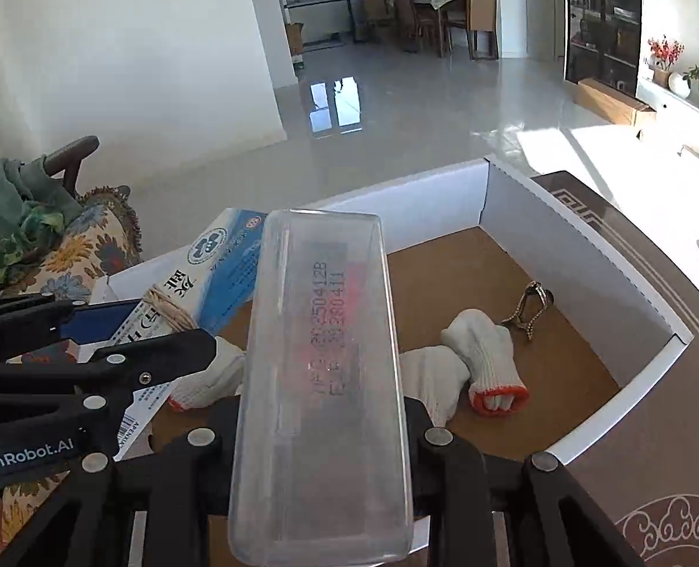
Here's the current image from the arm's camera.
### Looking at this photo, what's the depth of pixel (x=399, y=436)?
~8.0 centimeters.

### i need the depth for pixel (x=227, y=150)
~207.6 centimeters.

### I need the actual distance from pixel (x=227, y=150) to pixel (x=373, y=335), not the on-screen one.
~229.4 centimeters.

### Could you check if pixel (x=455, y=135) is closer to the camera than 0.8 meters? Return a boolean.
False

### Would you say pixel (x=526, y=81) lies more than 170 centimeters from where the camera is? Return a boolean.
True

